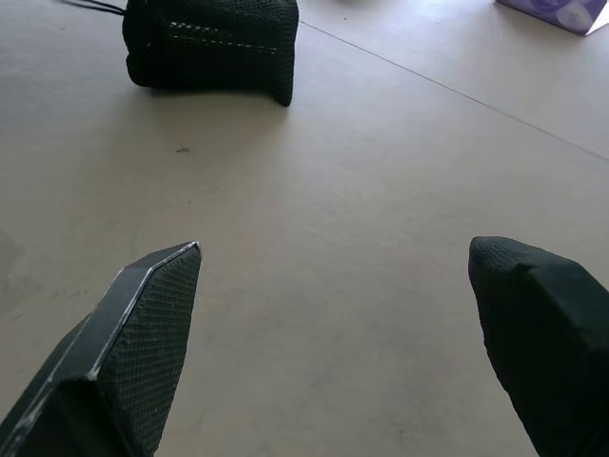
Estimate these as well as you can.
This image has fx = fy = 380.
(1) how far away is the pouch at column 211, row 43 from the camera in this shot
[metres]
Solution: From the lens, the pouch at column 211, row 43 is about 0.24m away.
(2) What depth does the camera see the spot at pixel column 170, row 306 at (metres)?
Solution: The camera sees the spot at pixel column 170, row 306 at a depth of 0.08m.
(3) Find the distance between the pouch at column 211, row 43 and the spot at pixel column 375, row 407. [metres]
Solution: The real-world distance between the pouch at column 211, row 43 and the spot at pixel column 375, row 407 is approximately 0.23m.
